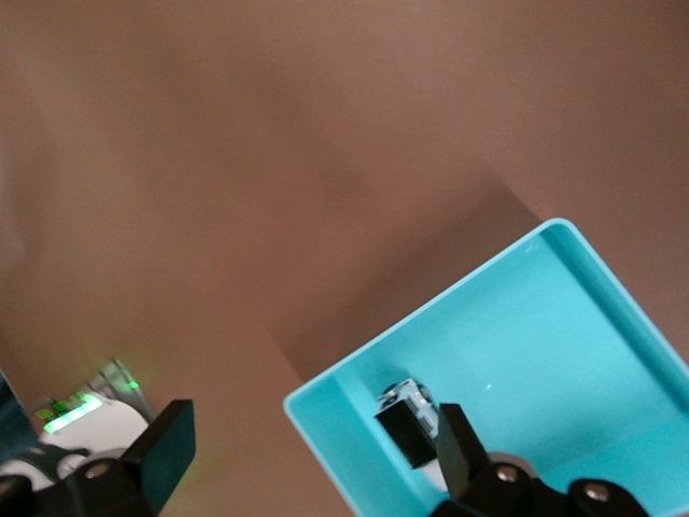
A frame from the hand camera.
How far from the tips of my gripper is the turquoise bin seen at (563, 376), in cm?
=> 35.7 cm.
